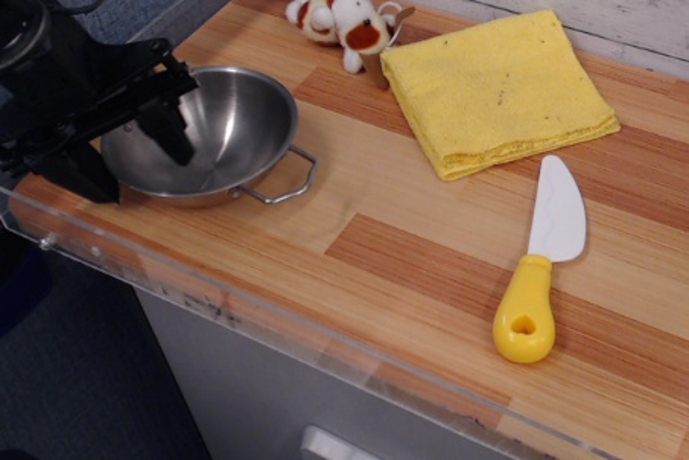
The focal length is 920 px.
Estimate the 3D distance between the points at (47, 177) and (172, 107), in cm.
6.6
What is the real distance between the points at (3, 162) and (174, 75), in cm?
9.0
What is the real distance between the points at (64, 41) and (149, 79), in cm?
4.0
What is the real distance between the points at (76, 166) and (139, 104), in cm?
4.9
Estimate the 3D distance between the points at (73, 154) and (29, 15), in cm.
9.1
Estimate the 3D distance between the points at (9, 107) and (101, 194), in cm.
6.1
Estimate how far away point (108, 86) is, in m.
0.419
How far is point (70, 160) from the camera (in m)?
0.442
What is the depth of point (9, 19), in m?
0.372
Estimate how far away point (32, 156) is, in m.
0.429
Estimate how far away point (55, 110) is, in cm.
41.3
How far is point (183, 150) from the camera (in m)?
0.461
